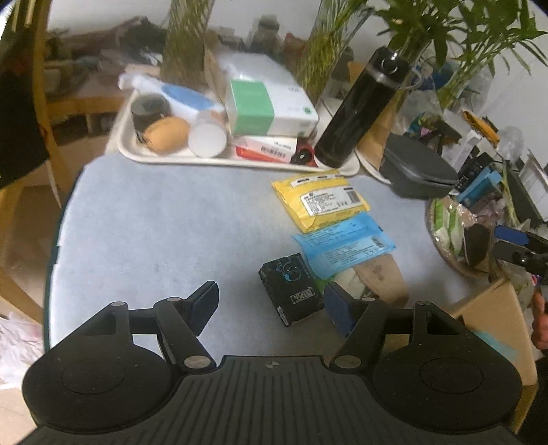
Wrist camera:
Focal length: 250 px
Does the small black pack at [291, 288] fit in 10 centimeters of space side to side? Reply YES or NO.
YES.
